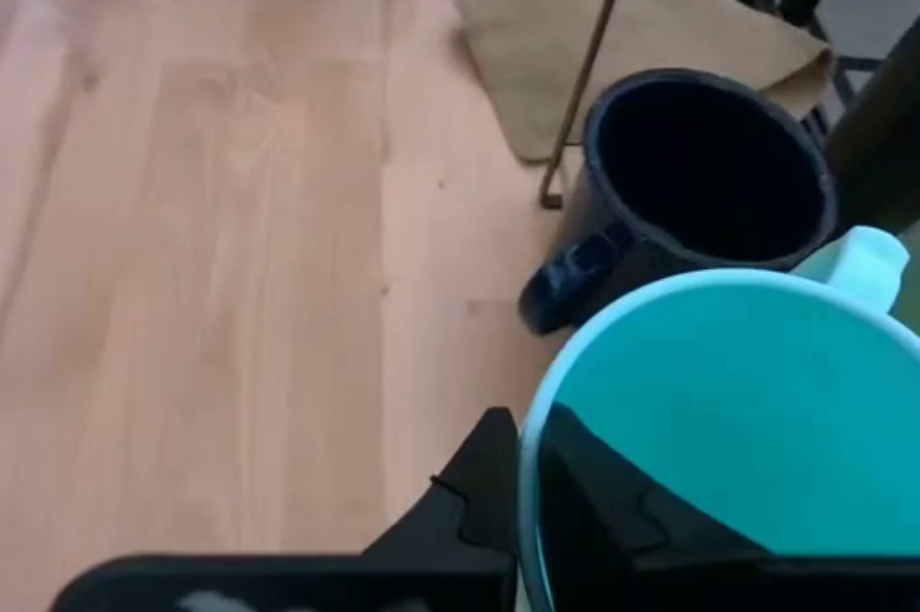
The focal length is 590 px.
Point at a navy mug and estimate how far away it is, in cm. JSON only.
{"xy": [704, 193], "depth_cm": 28.2}
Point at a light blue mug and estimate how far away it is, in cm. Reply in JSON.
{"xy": [747, 379], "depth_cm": 12.4}
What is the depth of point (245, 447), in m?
0.282
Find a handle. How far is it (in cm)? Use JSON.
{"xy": [578, 270], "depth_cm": 22.0}
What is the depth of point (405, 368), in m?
0.312
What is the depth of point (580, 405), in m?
0.116
